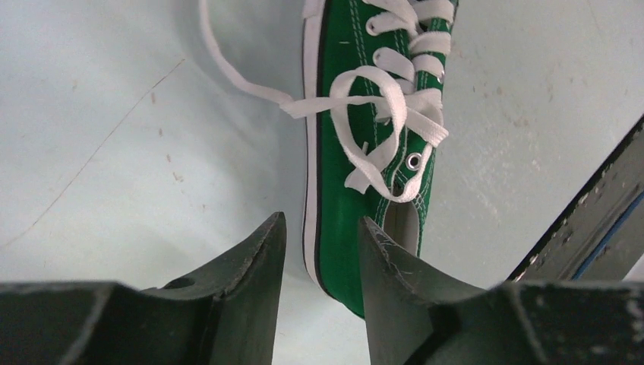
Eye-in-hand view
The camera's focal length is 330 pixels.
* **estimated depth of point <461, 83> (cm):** 24.9
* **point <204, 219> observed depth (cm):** 20.5
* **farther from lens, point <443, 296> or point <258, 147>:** point <258, 147>
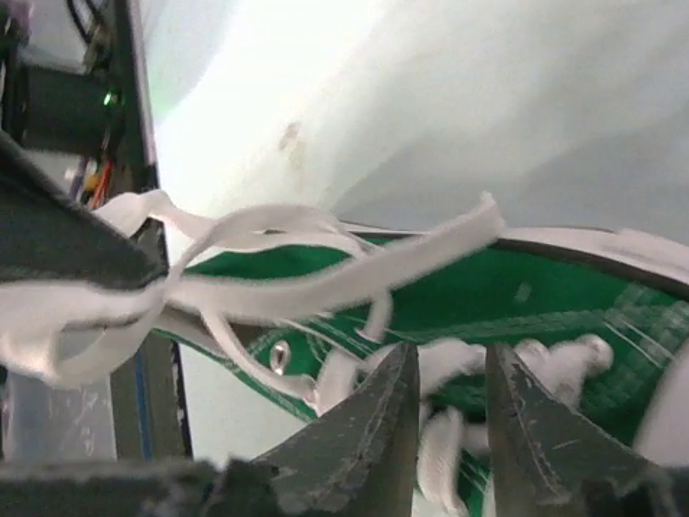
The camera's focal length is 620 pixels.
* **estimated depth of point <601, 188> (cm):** 17.3
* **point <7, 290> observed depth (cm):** 13.2
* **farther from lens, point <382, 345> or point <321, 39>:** point <321, 39>
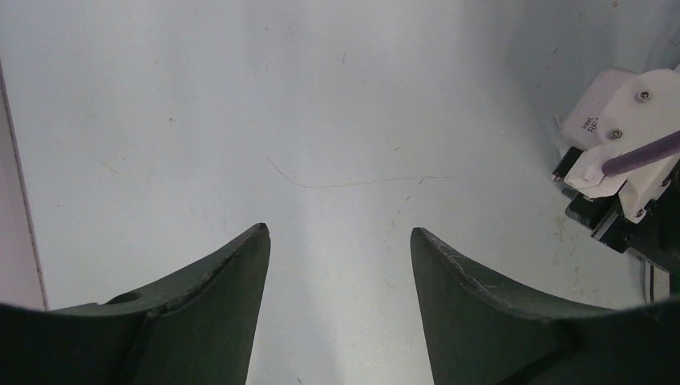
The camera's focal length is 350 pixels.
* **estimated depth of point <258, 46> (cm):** 29.4
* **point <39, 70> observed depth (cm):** 30.1
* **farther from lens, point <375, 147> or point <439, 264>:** point <375, 147>
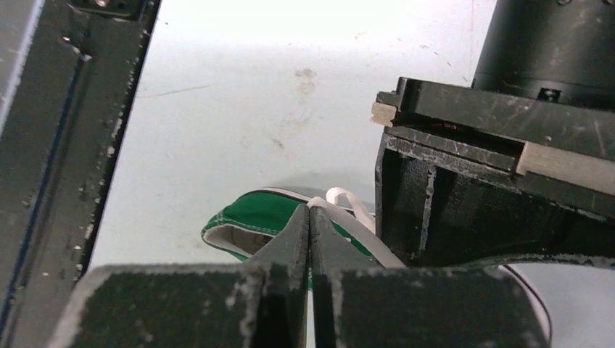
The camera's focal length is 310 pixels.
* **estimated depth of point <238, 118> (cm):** 29.5
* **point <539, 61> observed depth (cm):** 8.3
